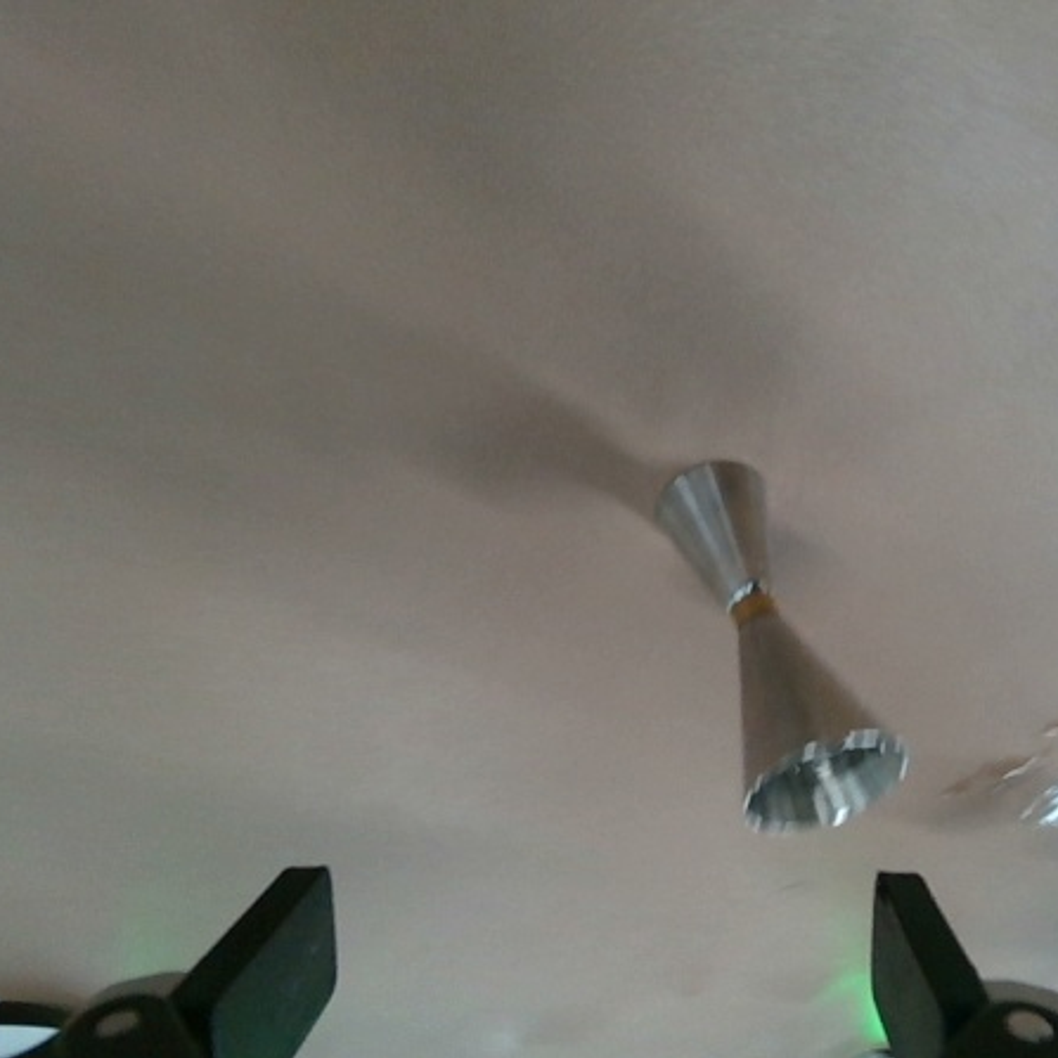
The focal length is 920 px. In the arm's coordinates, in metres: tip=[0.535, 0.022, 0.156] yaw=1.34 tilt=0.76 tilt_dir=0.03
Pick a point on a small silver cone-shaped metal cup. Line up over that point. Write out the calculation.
Small silver cone-shaped metal cup: at (708, 510)
Spot straight below the gripper: (489, 409)
Error right in the picture ≈ 0.066 m
Error up in the picture ≈ -0.050 m
Picture right, in the arm's axes = (cos(yaw), sin(yaw)) = (cos(1.34), sin(1.34)) = (0.229, 0.973)
Picture up, in the arm's axes = (-sin(yaw), cos(yaw)) = (-0.973, 0.229)
Move = error right × picture right + error up × picture up = 0.066 × (0.229, 0.973) + (-0.050) × (-0.973, 0.229) = (0.064, 0.053) m
Target = tip + move = (0.535, 0.022) + (0.064, 0.053) = (0.599, 0.075) m
Distance to move = √(0.064² + 0.053²) = 0.083 m
Already lined up (within 0.02 m)? 0.083 ≥ 0.02, so no
